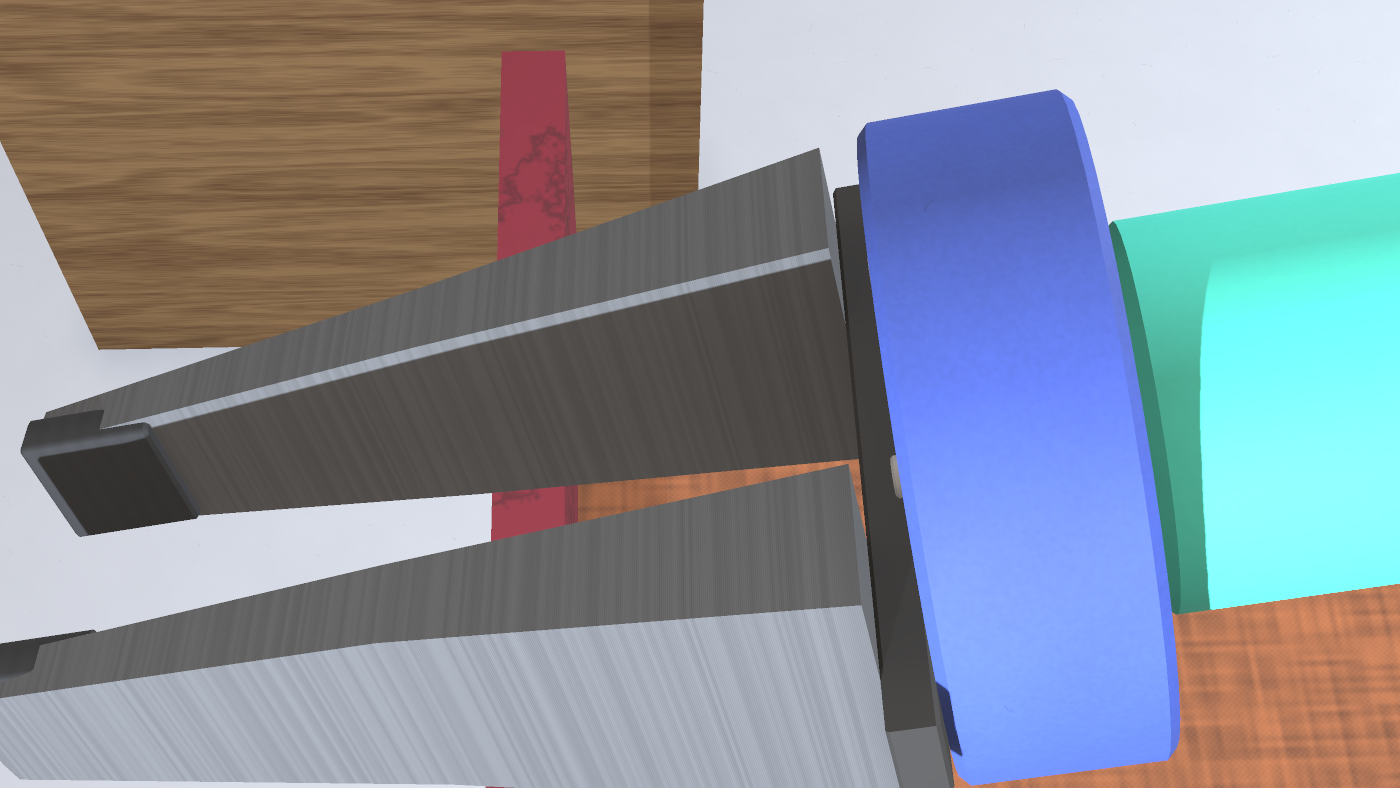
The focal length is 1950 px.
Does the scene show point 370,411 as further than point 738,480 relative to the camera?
No

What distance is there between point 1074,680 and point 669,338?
7.4 cm

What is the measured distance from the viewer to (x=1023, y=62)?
1.839 meters

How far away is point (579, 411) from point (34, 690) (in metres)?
0.078

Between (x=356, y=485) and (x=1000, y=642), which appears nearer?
(x=1000, y=642)

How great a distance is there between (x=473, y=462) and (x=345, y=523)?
134.0cm

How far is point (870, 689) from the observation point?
0.708 feet

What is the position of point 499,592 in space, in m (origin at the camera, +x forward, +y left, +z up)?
(0.221, 0.023, -0.022)

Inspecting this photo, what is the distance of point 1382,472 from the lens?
0.215 metres

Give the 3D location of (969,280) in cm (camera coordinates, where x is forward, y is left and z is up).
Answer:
(20.7, -2.9, 1.2)

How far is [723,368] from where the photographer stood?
0.259 m

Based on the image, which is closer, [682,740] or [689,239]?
[682,740]

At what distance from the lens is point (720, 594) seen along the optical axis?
21.2 cm

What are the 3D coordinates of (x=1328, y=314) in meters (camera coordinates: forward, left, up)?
(0.215, -0.069, 0.009)

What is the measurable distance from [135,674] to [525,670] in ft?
0.157

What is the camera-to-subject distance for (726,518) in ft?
0.718

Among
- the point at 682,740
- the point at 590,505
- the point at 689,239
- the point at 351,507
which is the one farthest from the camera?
the point at 351,507

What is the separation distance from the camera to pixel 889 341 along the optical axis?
20.6 centimetres

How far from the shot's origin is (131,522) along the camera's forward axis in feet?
0.908

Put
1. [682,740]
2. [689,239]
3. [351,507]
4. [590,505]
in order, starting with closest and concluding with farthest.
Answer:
[682,740], [689,239], [590,505], [351,507]

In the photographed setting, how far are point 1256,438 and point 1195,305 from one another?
0.016 metres

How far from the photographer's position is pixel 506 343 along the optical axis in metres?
0.255
